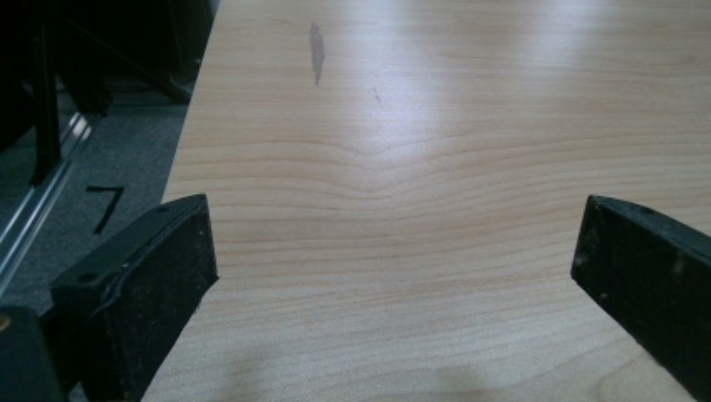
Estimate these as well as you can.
How far back from the lens is point (616, 350) (mm)?
=> 143 millimetres
How far apart are point (238, 94) and point (277, 257) in real space, point to point (mm)?
=> 135 millimetres
nearer the camera? point (238, 94) or point (656, 25)
=> point (238, 94)
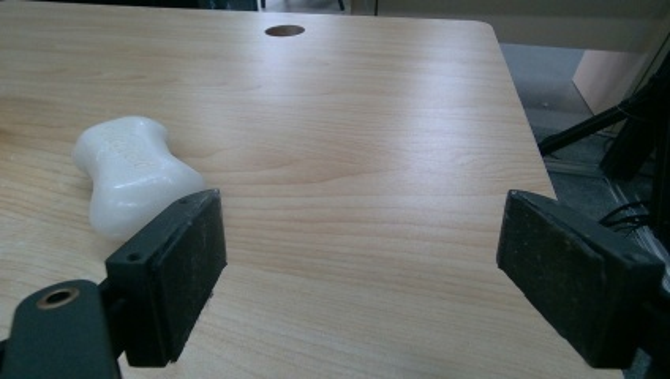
How far back from the lens is point (245, 127) (mm)?
=> 246 millimetres
How far apart are point (305, 255) and point (22, 199) in real space, point to point (mm)?
=> 168 millimetres
nearer the camera? point (73, 215) or point (184, 19)
=> point (73, 215)
